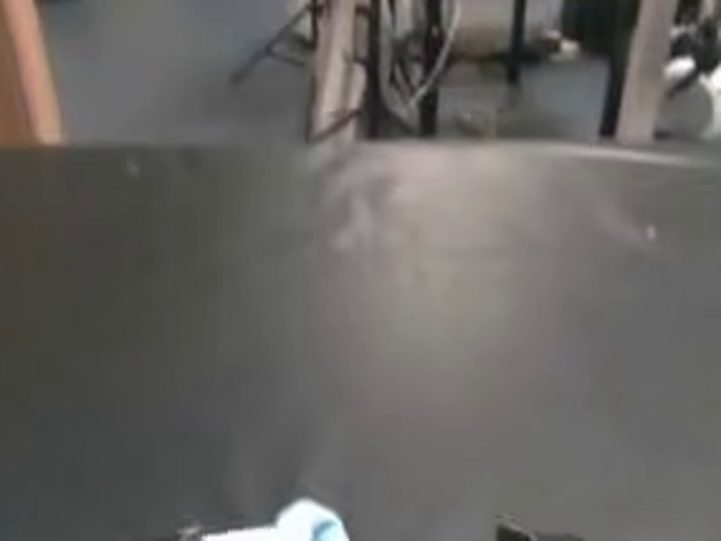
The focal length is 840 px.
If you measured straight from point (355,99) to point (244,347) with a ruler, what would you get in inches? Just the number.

87.5

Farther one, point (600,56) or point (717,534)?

point (600,56)

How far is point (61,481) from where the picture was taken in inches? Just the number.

10.5

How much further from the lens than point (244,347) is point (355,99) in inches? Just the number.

85.0

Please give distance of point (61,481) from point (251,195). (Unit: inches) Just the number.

8.7

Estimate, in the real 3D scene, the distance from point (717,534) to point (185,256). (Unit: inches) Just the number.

10.1

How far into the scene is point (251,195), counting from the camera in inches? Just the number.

17.9

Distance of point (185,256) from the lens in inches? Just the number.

15.6

